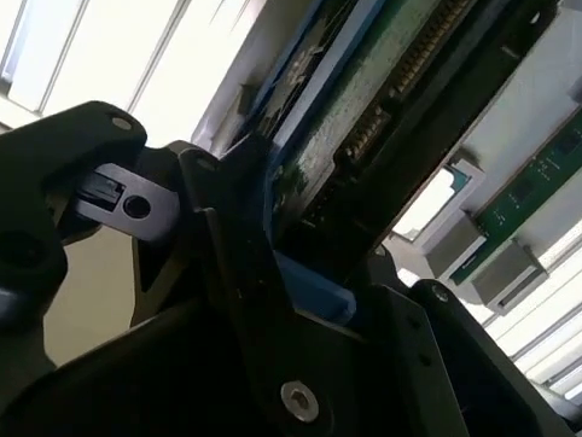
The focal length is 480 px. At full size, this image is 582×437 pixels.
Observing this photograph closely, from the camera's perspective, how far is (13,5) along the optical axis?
8.34 inches

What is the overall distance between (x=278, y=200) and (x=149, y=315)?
1.69 inches

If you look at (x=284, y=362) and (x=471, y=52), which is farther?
(x=471, y=52)

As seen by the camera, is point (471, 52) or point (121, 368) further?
point (471, 52)

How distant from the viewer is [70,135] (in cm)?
9.0

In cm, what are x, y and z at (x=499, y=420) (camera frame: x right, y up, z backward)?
(3.9, -3.8, -9.3)

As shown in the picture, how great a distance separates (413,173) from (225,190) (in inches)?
1.59

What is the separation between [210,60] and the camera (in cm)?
22.8

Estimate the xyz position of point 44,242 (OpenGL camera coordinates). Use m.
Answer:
(-0.036, -0.003, -0.067)

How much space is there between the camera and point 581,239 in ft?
0.95

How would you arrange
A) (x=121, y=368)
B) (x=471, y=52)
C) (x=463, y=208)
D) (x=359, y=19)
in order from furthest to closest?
(x=463, y=208), (x=359, y=19), (x=471, y=52), (x=121, y=368)

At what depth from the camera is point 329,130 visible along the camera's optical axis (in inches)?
4.47

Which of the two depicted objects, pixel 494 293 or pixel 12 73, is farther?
pixel 494 293

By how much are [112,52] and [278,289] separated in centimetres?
19.1

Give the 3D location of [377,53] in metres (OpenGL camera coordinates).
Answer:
(0.019, 0.037, -0.106)

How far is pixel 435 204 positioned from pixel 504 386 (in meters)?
0.17

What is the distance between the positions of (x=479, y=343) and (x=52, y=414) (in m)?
0.08

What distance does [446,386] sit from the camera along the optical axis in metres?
0.08

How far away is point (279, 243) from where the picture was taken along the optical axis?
111 mm

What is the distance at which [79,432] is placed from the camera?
5.4cm

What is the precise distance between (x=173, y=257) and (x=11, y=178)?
0.111 ft

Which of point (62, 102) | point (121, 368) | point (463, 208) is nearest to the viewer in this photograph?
point (121, 368)

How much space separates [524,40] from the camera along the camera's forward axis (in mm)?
91
